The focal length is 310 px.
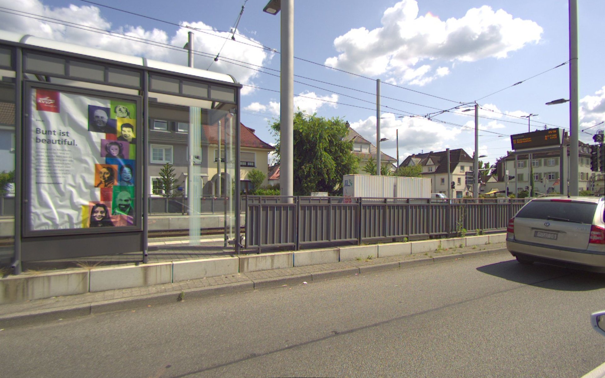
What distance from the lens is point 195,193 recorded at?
4.86m

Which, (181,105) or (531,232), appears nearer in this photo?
(531,232)

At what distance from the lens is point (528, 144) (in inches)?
475

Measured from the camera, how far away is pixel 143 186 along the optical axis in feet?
14.8

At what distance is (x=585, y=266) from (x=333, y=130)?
28.3 m

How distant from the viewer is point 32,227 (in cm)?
382

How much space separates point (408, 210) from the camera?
715 centimetres

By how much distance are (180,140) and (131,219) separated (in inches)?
1064

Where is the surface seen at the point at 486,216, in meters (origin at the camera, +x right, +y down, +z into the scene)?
(5.10, 0.69, 8.68)

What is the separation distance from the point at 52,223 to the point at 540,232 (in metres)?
7.52

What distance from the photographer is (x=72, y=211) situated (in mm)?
4024

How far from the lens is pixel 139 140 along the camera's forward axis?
4.44m

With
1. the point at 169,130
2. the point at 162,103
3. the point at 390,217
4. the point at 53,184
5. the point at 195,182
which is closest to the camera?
the point at 53,184

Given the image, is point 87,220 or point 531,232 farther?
point 531,232

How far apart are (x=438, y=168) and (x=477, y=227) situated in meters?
76.7

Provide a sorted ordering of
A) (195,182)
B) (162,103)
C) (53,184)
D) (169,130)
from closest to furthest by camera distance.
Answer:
(53,184)
(195,182)
(162,103)
(169,130)

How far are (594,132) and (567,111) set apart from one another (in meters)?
7.09

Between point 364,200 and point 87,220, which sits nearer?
point 87,220

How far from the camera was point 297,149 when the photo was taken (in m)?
32.9

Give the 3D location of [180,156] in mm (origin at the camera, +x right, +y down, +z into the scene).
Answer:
(-11788, -3207, 29325)

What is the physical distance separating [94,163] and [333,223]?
4047 mm

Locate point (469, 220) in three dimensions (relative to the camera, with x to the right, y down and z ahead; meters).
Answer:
(4.40, 0.76, 8.28)

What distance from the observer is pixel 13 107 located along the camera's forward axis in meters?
3.72
